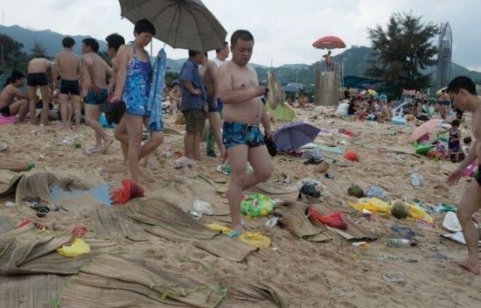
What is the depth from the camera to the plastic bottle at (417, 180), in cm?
746.5
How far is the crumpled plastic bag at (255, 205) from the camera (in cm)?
473.8
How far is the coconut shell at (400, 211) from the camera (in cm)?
550.8
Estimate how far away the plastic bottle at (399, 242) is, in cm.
460.2
